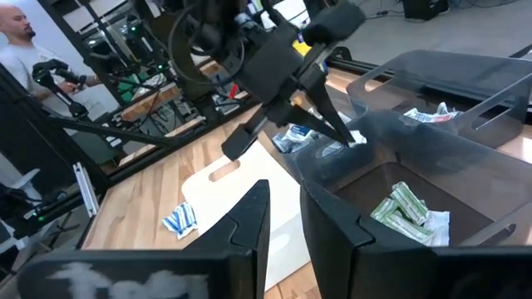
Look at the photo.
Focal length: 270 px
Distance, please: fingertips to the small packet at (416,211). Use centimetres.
24.1 cm from the fingertips.
